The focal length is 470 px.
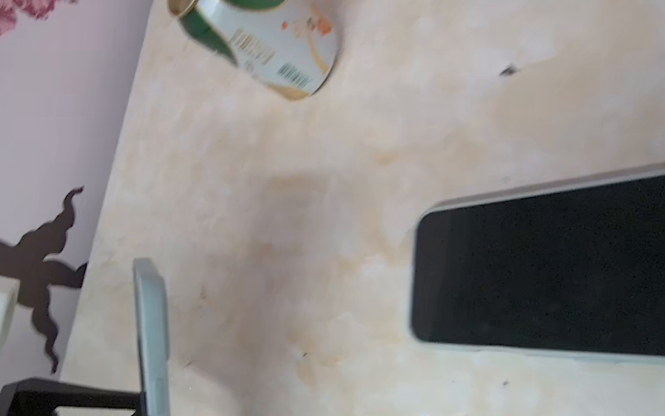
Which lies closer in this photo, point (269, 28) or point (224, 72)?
point (269, 28)

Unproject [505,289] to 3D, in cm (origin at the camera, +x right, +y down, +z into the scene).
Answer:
(8.5, 3.9, 23.6)

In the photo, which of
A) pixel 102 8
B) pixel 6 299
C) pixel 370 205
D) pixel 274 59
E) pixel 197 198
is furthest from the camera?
pixel 102 8

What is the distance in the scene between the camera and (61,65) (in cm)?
67.1

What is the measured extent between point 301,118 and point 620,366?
0.906 feet

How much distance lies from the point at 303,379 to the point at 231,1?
0.233 meters

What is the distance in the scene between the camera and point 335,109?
0.371 metres

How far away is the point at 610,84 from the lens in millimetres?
241

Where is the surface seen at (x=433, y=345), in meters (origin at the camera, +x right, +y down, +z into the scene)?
(0.056, 0.072, 0.261)

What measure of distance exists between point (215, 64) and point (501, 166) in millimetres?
352

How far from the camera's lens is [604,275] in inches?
8.21

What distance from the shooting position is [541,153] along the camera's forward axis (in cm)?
25.3

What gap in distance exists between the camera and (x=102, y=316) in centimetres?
55.9

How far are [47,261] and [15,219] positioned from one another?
6.7cm

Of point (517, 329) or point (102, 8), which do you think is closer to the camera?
point (517, 329)

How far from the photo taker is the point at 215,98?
0.501 m

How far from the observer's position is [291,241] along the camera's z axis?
0.363 m

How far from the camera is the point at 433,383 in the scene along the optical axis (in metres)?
0.254

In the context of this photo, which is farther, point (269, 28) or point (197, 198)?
point (197, 198)

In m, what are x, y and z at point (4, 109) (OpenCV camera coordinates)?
(-0.430, -0.116, 0.623)

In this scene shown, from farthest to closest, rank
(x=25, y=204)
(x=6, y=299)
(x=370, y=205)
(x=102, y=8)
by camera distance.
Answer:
1. (x=102, y=8)
2. (x=25, y=204)
3. (x=370, y=205)
4. (x=6, y=299)

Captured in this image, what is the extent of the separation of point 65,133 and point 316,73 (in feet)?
1.566

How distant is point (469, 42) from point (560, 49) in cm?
5.6
